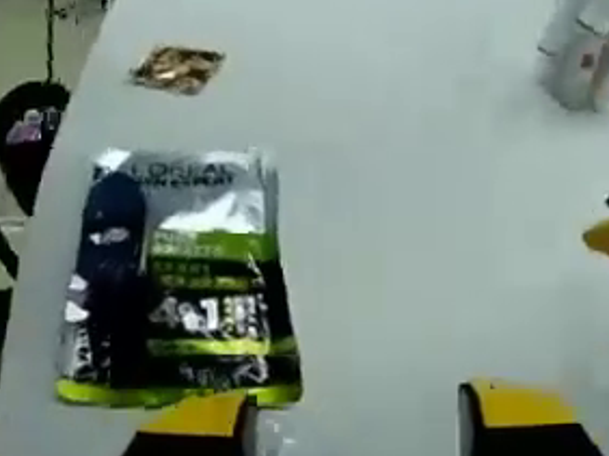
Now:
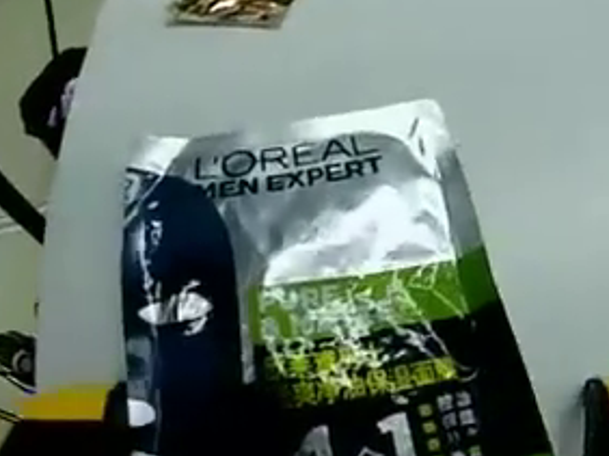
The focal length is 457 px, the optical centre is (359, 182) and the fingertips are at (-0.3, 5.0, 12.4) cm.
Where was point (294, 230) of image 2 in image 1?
[182, 208]
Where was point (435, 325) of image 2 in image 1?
[242, 263]
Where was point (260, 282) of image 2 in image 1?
[156, 228]
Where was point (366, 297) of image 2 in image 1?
[210, 244]
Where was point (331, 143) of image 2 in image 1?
[209, 166]
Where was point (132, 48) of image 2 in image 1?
[101, 98]
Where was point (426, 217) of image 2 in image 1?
[252, 209]
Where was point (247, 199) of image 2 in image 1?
[158, 189]
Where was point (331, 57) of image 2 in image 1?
[223, 120]
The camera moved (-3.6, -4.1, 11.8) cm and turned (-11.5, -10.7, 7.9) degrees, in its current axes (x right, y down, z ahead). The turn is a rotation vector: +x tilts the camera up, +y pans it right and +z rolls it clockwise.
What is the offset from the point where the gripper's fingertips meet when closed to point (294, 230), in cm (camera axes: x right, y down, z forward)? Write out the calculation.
Match in image 1: (182, 208)
Lens distortion: small
Without the rotation = (182, 208) rotated by (11.5, 10.7, -7.9) degrees = (273, 134)
Parallax in y = 134 − 230 = -96 px
Pixels from centre = 134 − 182 = -48 px
Depth = (focal length × move down − pixels from centre × move ahead) / parallax = (457 × (-4.1) − (-48) × 11.8) / (-96) = (-1873.7 − (-566.4)) / (-96) = -1307.3 / (-96) = 13.6 cm
Right of the camera = (x − centre x) × depth / focal length = (294 − 359) × 13.6 / 457 = -1.9 cm
Down from the camera = (y − centre y) × depth / focal length = (230 − 182) × 13.6 / 457 = 1.4 cm
From the fingertips = (right, down, depth) − fingertips = (-1.9, 1.4, 13.6) − (-0.3, 5.0, 12.4) = (-1.6, -3.6, 1.2) cm
Would the fingertips close on that exact spot? no
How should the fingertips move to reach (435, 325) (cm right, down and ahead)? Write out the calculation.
Match in image 1: (242, 263)
Lens distortion: small
Without the rotation = (242, 263) rotated by (11.5, 10.7, -7.9) degrees = (336, 178)
Parallax in y = 178 − 325 = -147 px
Pixels from centre = 178 − 182 = -4 px
Depth = (focal length × move down − pixels from centre × move ahead) / parallax = (457 × (-4.1) − (-4) × 11.8) / (-147) = (-1873.7 − (-47.2)) / (-147) = -1826.5 / (-147) = 12.4 cm
Right of the camera ≈ 2.1 cm
Down from the camera ≈ 4.1 cm
From the fingertips = (right, down, depth) − fingertips = (2.1, 4.1, 12.4) − (-0.3, 5.0, 12.4) = (2.4, -0.9, 0.0) cm
Would the fingertips close on that exact spot? maybe
